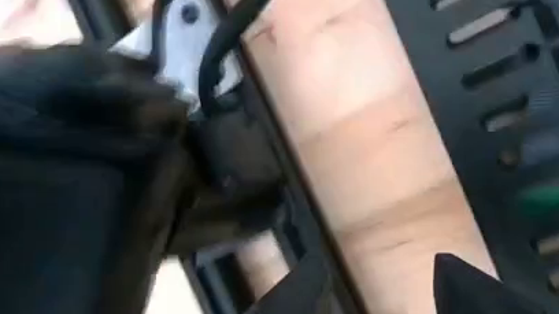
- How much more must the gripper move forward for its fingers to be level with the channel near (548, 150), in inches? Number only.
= 2.4
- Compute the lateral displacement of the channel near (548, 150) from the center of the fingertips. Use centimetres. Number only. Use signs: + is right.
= 6.4
